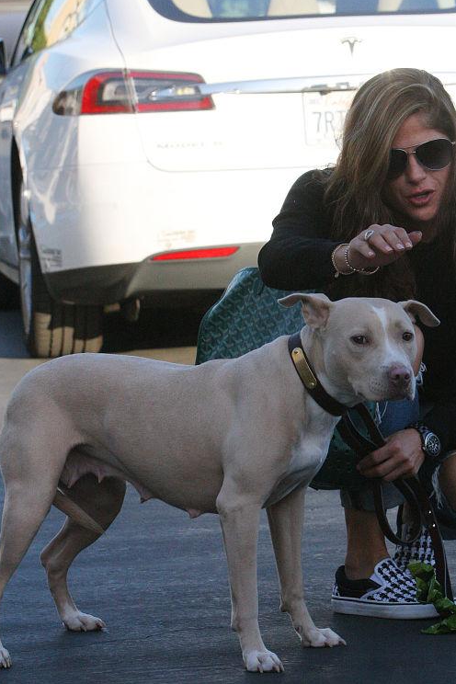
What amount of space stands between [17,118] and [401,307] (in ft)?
14.2

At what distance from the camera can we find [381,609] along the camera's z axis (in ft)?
14.0

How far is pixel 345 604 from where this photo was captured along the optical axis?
4.34 meters

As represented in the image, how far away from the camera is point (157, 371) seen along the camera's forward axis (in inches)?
161

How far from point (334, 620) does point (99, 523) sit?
683 millimetres

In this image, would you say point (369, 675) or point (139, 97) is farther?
point (139, 97)

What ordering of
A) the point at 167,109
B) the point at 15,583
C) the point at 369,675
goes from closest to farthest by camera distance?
the point at 369,675 → the point at 15,583 → the point at 167,109

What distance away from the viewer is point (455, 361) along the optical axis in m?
4.56

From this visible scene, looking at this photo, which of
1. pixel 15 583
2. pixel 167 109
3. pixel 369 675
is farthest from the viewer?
pixel 167 109

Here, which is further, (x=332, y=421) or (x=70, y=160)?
(x=70, y=160)

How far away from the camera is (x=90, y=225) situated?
6941 millimetres

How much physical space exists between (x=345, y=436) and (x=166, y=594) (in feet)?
2.40

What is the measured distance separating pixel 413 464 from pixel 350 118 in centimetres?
98

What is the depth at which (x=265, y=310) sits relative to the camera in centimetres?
445

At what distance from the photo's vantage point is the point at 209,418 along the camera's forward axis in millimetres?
3932

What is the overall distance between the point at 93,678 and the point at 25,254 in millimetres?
4283

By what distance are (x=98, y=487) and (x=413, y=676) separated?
3.36 ft

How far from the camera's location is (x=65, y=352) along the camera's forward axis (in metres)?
7.85

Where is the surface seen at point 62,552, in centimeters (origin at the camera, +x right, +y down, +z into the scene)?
(-44, 56, 426)

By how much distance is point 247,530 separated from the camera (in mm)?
3811

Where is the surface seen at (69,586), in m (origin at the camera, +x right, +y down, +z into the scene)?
(-0.46, 0.71, 4.66)

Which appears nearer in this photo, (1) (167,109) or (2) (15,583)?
(2) (15,583)

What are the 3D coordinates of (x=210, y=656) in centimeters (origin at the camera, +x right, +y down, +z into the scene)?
(-4, 79, 398)
